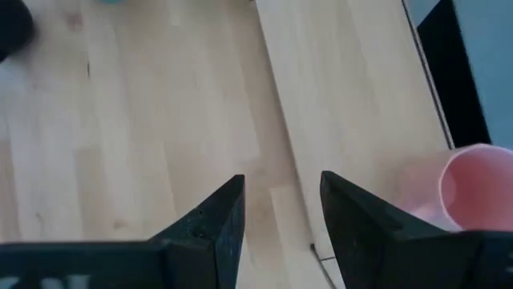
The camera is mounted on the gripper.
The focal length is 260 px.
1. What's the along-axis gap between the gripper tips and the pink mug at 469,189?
about 167 millimetres
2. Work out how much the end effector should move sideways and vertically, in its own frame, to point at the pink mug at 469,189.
235 millimetres to the right and 97 millimetres down
